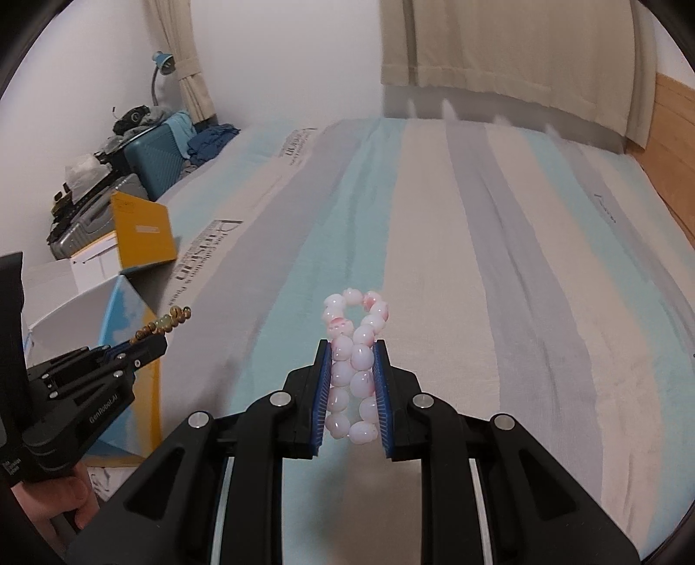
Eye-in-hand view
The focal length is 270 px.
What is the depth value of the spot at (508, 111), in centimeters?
79.7 cm.
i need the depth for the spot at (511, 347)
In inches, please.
10.9 in.
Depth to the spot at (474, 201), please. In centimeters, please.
52.1 cm.
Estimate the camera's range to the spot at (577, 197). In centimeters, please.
52.0 cm.
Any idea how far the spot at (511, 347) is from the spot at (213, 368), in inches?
14.6 in.
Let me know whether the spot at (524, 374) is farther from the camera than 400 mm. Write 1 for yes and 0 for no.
0
